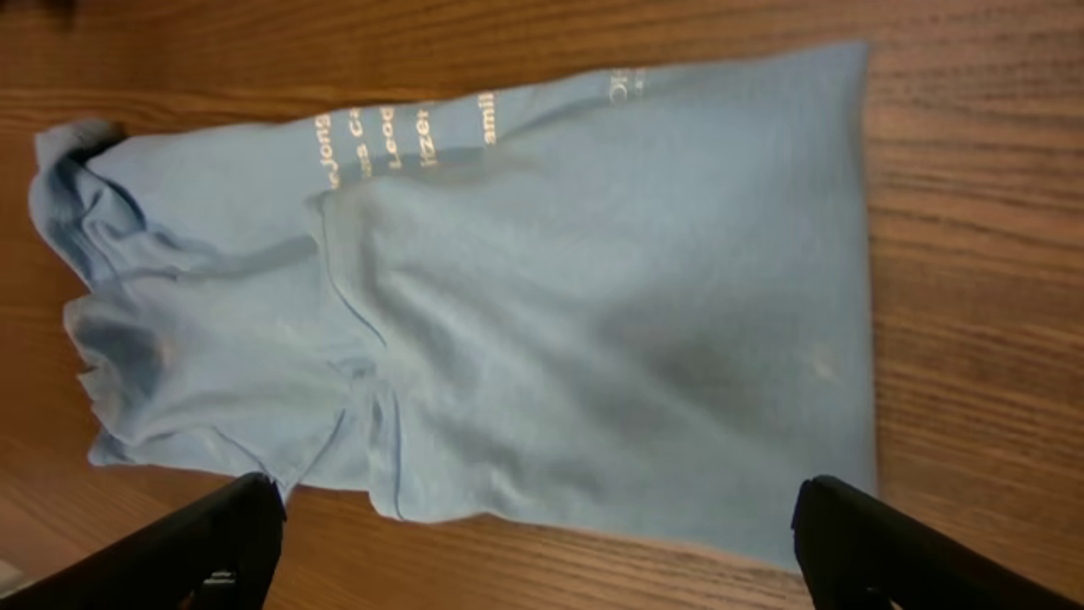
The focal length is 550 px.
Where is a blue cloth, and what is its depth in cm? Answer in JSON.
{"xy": [495, 302], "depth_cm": 22.6}
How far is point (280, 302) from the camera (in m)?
0.278
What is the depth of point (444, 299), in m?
0.232
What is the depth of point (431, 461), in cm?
24.2
